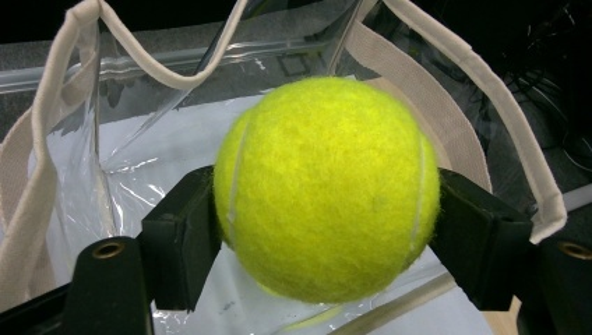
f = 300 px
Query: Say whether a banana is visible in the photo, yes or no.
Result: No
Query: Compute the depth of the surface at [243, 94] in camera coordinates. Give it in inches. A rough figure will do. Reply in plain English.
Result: Maybe 15 inches.
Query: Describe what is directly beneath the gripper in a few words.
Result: A clear plastic bag with beige fabric trim
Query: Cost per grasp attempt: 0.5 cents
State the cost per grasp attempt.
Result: 0.5 cents
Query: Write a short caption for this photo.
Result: Tennis ball held in a gripper
